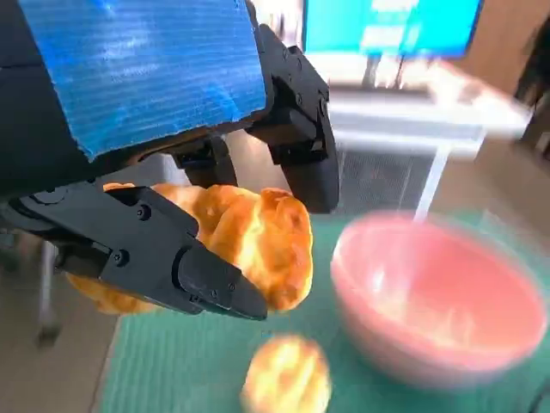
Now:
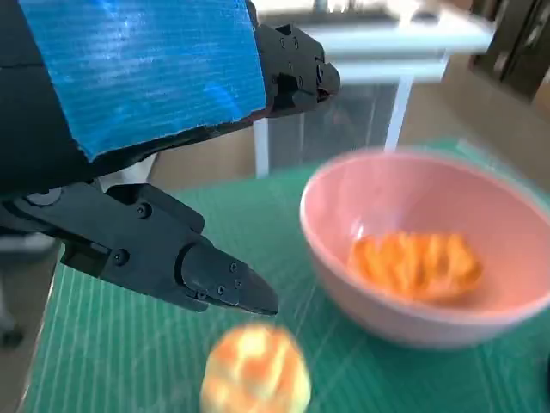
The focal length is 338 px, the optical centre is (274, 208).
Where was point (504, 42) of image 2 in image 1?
[545, 124]
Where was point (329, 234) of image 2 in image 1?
[353, 284]
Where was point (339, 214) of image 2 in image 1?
[363, 269]
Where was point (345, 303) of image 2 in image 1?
[360, 340]
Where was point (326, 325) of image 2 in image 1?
[342, 360]
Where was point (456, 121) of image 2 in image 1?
[493, 195]
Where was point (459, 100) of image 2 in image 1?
[497, 174]
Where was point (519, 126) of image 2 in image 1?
out of view
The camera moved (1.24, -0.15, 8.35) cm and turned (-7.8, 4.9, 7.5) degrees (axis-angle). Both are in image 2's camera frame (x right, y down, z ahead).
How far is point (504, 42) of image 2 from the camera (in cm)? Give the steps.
In image 1: (545, 124)
Lens distortion: small
With the camera's turn undone = (545, 124) rotated by (7.8, -4.9, -7.5) degrees = (497, 47)
Disparity in x = 497 - 504 = -7 px, too small to triangulate
Depth by eye ≈ 262.0 cm
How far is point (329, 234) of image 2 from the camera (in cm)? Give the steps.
In image 1: (353, 284)
Lens distortion: small
With the camera's turn undone = (353, 284) rotated by (7.8, -4.9, -7.5) degrees = (328, 227)
Disparity in y = 227 - 234 = -7 px, too small to triangulate
Depth by eye ≈ 33.3 cm
